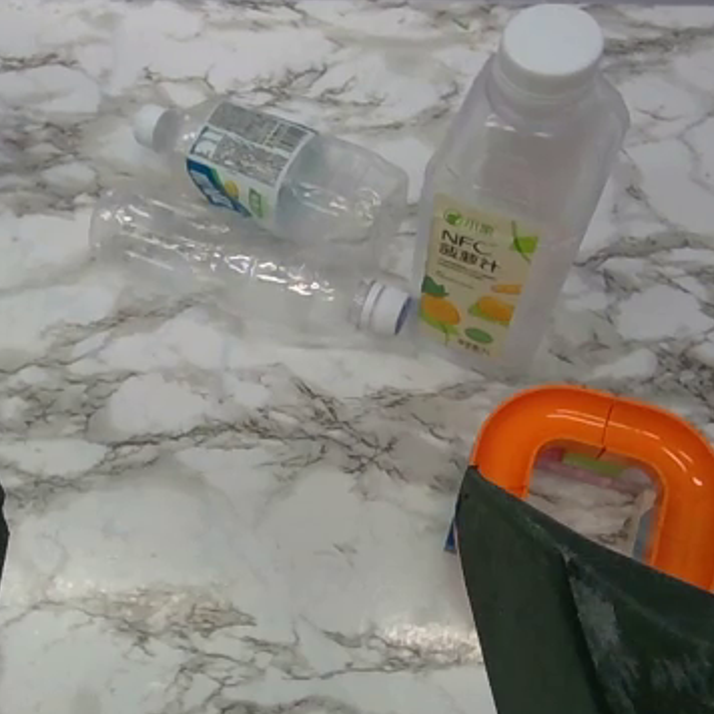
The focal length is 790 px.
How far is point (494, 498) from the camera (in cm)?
12.9
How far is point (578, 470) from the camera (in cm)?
45.3
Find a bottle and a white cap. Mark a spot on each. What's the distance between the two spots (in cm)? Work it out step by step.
Bottle: at (518, 173), depth: about 33.4 cm
White cap: at (552, 43), depth: about 30.4 cm
Gap in the image plane: about 4.3 cm
Depth gap = 33.4 - 30.4 = 3.0 cm
Straight-line distance = sqrt(gap in the image plane^2 + depth gap^2) = sqrt(4.3^2 + 3.0^2) = 5.2 cm
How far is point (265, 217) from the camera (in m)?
0.523
